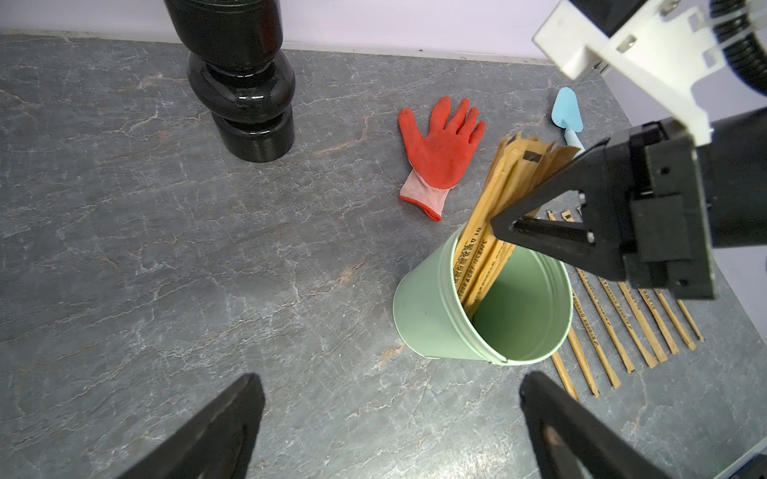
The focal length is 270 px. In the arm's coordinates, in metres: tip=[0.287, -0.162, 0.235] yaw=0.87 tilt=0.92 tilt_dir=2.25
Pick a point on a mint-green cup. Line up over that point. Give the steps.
Mint-green cup: pixel (435, 314)
Going straight down, the gripper lands at: (335, 375)
Gap right in the image: about 0.064 m
Gap up in the image: about 0.042 m
Image right, in the arm's axes = (cos(yaw), sin(yaw)) = (cos(0.87), sin(0.87)) = (0.645, 0.764)
Image up, in the arm's axes = (-sin(yaw), cos(yaw)) = (-0.764, 0.645)
Move = gap right * image right + gap up * image up = 0.064 * (0.645, 0.764) + 0.042 * (-0.764, 0.645) = (0.009, 0.076) m
New position = tip + move = (0.287, -0.162) + (0.009, 0.076) = (0.296, -0.086) m
Length of the move = sqrt(0.009^2 + 0.076^2) = 0.077 m
Lined up already (within 0.02 m)? 0.077 >= 0.02, so no
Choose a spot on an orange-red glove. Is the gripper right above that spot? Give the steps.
Orange-red glove: pixel (442, 145)
Going straight down, the gripper lands at: (335, 375)
Gap right in the image: about 0.140 m
Gap up in the image: about 0.304 m
Image right, in the arm's axes = (cos(yaw), sin(yaw)) = (cos(0.87), sin(0.87)) = (0.645, 0.764)
Image up, in the arm's axes = (-sin(yaw), cos(yaw)) = (-0.764, 0.645)
Move = gap right * image right + gap up * image up = 0.140 * (0.645, 0.764) + 0.304 * (-0.764, 0.645) = (-0.142, 0.303) m
New position = tip + move = (0.287, -0.162) + (-0.142, 0.303) = (0.145, 0.141) m
Length of the move = sqrt((-0.142)^2 + 0.303^2) = 0.335 m
Lined up (within 0.02 m)? 0.335 >= 0.02, so no
